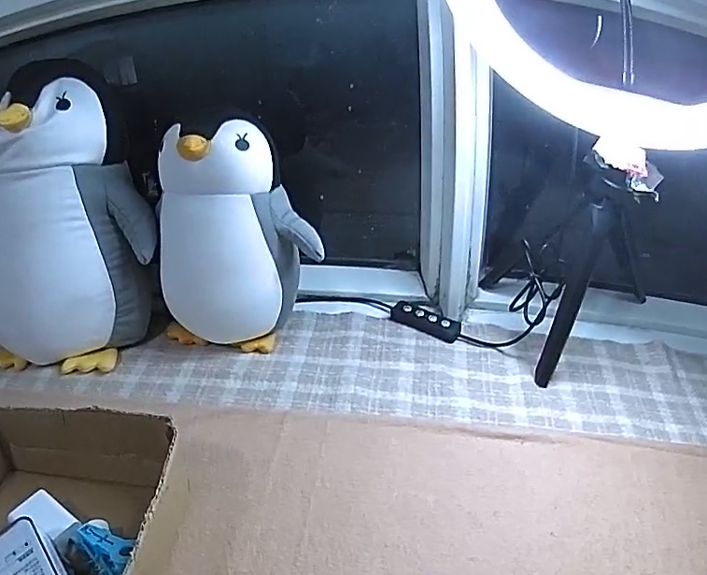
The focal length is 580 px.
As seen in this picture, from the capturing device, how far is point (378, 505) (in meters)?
0.366

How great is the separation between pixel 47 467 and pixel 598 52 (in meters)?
0.526

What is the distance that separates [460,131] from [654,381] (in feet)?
0.936

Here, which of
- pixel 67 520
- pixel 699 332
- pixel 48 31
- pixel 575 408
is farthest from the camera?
pixel 699 332

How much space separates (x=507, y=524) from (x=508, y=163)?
0.319m

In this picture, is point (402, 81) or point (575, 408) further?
point (402, 81)

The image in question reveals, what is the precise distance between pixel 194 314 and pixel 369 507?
0.238 meters

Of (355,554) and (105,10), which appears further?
(105,10)

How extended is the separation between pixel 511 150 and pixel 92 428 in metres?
0.424

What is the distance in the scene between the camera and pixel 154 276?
538 millimetres

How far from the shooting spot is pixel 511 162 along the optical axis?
51.8 cm

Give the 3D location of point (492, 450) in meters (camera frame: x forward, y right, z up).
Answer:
(0.411, 0.107, -0.115)

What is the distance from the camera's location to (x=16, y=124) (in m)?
0.428

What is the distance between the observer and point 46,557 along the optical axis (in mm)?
255

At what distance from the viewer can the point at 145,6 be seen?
18.50 inches

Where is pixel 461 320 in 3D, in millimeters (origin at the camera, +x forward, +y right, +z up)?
(571, 108, -29)

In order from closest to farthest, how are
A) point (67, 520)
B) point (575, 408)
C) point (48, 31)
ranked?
point (67, 520)
point (575, 408)
point (48, 31)

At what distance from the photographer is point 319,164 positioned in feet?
1.854

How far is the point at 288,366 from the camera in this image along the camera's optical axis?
1.646ft

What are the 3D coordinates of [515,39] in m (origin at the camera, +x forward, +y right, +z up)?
(0.370, 0.118, 0.178)

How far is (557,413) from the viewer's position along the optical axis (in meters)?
0.453

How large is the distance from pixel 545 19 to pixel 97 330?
476mm
